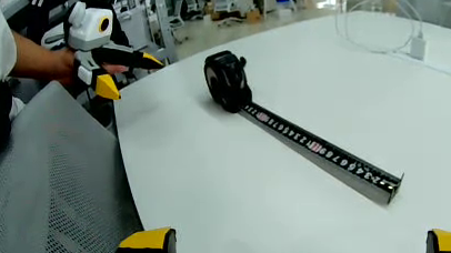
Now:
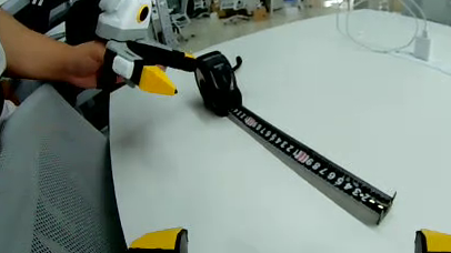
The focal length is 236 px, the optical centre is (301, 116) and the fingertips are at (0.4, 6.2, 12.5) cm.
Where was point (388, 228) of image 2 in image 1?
[397, 207]
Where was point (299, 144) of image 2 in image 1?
[311, 136]
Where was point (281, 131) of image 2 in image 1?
[293, 124]
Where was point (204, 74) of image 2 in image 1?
[217, 73]
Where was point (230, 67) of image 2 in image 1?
[240, 65]
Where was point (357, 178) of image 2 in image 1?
[367, 163]
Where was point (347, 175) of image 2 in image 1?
[358, 162]
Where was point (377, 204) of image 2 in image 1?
[387, 185]
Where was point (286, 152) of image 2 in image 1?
[299, 143]
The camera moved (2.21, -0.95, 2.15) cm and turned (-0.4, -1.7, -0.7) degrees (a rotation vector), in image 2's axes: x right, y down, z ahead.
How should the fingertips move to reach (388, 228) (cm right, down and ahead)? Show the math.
Same point in image 1: (397, 207)
Lens distortion: too large to triangulate
Depth by eye ≈ 17.3 cm
Right of the camera ≈ 7.3 cm
Down from the camera ≈ 9.4 cm
From the fingertips = (right, down, depth) - fingertips = (7.3, 9.4, 17.3) - (0.4, 6.2, 12.5) = (6.9, 3.2, 4.8) cm
Would closing now pinch that exact spot? no
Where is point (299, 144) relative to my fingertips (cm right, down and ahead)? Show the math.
Same point in image 1: (311, 136)
Lens distortion: small
With the camera's turn undone = (311, 136) rotated by (0.4, 1.7, 0.7) degrees = (318, 135)
Disparity in x = 318 - 299 = 19 px
Pixels from centre = 318 - 301 = 17 px
Depth = (focal length * move right - pixels from centre * move ahead) / disparity = (236 * 2.21 - 17 * 2.15) / 19 = (521.56 - 36.55) / 19 = 485.01 / 19 = 25.5 cm
Right of the camera = (x - centre x) * depth / focal length = (299 - 301) * 25.5 / 236 = -0.2 cm
Down from the camera = (y - centre y) * depth / focal length = (144 - 116) * 25.5 / 236 = 3.0 cm
From the fingertips = (right, down, depth) - fingertips = (-0.2, 3.0, 25.5) - (0.4, 6.2, 12.5) = (-0.6, -3.2, 13.0) cm
Would closing now pinch that exact spot? no
